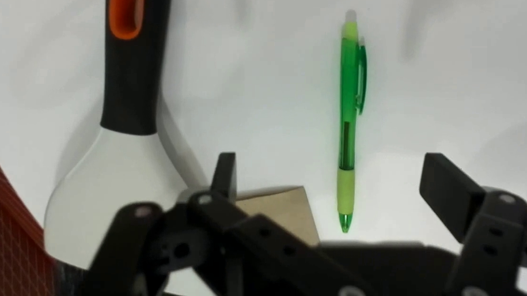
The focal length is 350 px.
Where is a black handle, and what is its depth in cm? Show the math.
Pixel: (134, 50)
Opposite edges: (105, 43), (165, 46)
Apparent span = sqrt((165 - 105)^2 + (46 - 43)^2) = 60 px
True span: about 3.7 cm
Depth = focal length * true span / apparent span = 350 * 3.7 / 60 = 21.6 cm
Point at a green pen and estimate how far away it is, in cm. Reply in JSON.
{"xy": [348, 97], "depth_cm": 21.1}
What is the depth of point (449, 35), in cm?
19.4
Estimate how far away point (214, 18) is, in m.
0.217
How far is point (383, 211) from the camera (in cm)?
23.9
